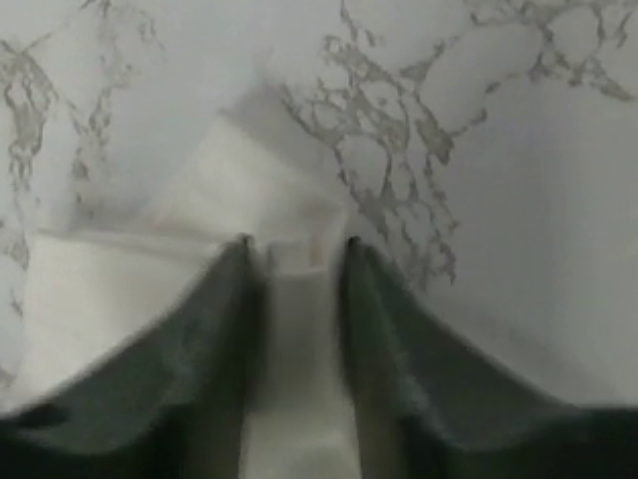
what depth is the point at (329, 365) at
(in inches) 5.9 in
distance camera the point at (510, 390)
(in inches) 3.3 in
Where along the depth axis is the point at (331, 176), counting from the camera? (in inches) 6.1 in
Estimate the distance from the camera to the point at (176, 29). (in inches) 6.3 in
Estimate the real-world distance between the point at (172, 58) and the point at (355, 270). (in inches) 2.3 in
